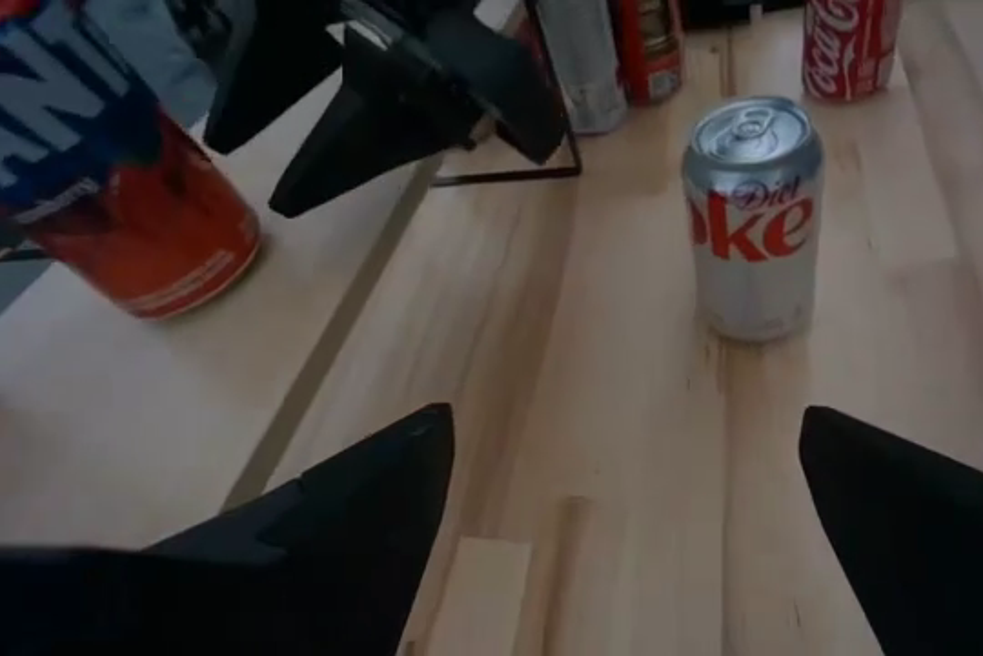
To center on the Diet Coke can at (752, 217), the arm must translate right.
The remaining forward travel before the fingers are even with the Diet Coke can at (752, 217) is 170 millimeters.
